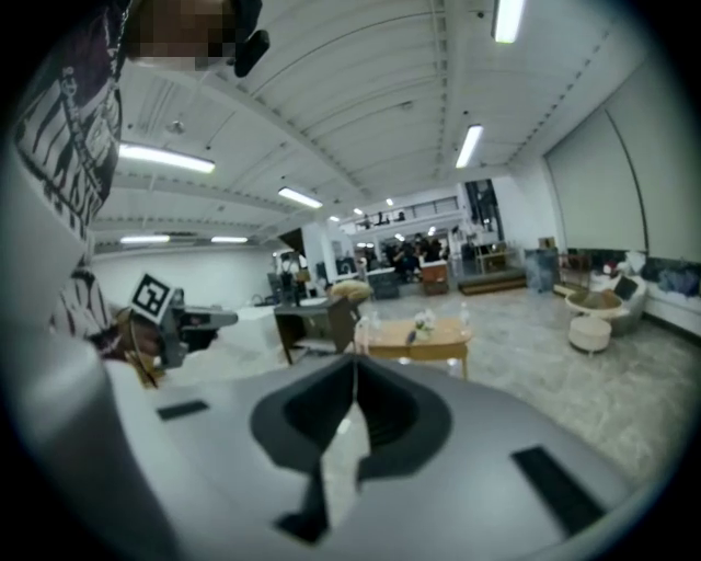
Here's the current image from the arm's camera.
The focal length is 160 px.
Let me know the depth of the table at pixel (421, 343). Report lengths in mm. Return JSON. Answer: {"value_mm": 1090}
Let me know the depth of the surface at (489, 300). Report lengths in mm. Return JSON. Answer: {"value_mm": 2556}
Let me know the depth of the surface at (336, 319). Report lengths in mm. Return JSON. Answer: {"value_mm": 1621}
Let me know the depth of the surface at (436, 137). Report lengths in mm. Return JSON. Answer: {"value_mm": 2045}
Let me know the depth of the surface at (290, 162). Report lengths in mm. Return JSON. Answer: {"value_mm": 2239}
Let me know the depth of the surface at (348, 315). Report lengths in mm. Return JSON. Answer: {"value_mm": 1895}
